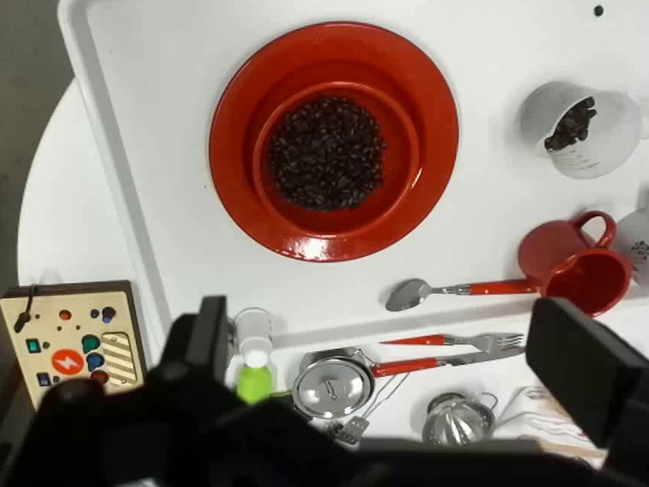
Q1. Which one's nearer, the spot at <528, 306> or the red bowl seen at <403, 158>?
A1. the red bowl seen at <403, 158>

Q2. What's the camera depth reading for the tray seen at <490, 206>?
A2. 0.67 m

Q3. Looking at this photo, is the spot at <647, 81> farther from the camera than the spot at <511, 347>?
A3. no

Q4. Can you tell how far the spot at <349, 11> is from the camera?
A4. 0.55 m

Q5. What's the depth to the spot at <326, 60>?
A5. 0.55 m

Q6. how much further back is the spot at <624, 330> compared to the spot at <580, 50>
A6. 0.19 m

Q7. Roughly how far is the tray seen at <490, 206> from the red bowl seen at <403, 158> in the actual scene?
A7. 0.14 m

